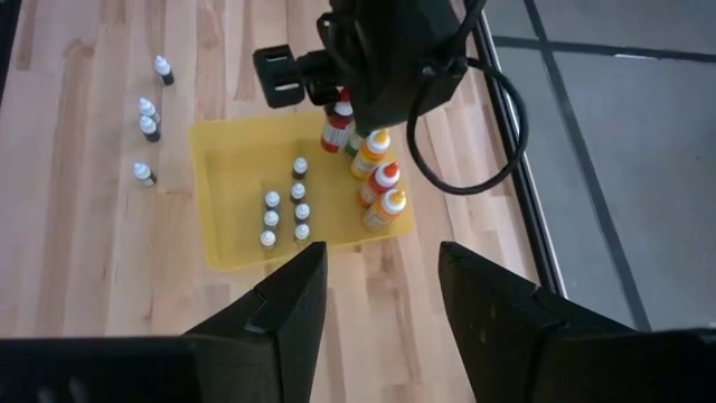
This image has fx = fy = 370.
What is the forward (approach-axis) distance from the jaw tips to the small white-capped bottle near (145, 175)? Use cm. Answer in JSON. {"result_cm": 33.4}
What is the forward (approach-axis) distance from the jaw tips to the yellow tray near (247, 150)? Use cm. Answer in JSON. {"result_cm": 41.4}
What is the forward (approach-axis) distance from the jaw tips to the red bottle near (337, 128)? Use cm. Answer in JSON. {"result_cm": 33.7}
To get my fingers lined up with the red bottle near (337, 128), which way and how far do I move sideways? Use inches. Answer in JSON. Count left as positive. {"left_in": 1.3}
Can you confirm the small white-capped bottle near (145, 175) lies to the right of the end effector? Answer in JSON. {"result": false}
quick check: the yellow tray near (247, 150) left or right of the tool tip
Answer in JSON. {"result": "left"}
